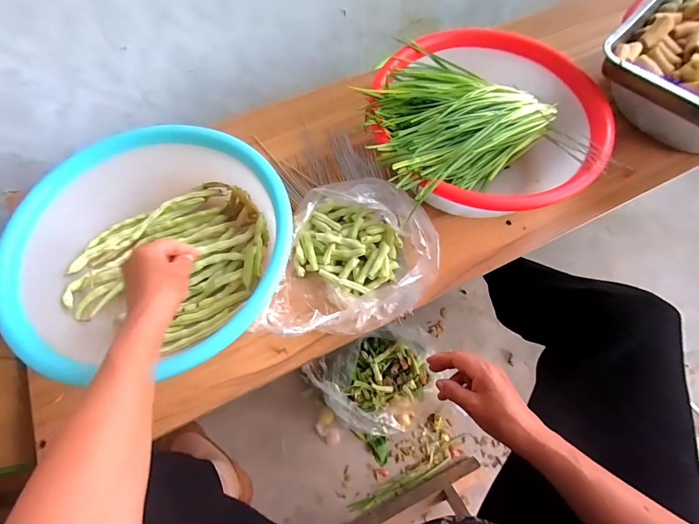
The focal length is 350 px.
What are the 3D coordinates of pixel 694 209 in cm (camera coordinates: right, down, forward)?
(87.1, -13.3, 87.3)

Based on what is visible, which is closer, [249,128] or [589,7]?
[249,128]

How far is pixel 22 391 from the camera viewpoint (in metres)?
0.49

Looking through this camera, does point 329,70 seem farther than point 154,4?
Yes

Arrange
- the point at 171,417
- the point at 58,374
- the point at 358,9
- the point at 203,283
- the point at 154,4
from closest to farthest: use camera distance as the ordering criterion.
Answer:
the point at 58,374, the point at 171,417, the point at 203,283, the point at 154,4, the point at 358,9

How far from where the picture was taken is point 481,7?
1.01 metres

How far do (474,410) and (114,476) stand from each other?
0.34 metres

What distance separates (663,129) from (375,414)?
0.82 metres

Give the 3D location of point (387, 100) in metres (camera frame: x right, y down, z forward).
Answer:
(0.058, -0.246, 0.526)

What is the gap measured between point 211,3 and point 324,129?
0.38 meters

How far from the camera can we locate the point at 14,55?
616 mm

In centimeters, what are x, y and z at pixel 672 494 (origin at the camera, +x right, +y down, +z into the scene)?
(37.0, 26.6, 39.5)

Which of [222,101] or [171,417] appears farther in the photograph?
[222,101]

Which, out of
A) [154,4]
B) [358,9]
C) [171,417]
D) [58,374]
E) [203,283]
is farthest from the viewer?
[358,9]

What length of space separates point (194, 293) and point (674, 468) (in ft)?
2.13

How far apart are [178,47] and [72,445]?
31.17 inches

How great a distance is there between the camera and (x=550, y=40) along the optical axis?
927mm

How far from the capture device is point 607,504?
310mm

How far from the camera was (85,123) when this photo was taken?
2.525 ft

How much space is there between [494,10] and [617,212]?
0.69 metres

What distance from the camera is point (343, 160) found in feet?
2.09

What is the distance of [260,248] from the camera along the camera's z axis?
0.53 metres

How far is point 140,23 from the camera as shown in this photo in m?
0.68
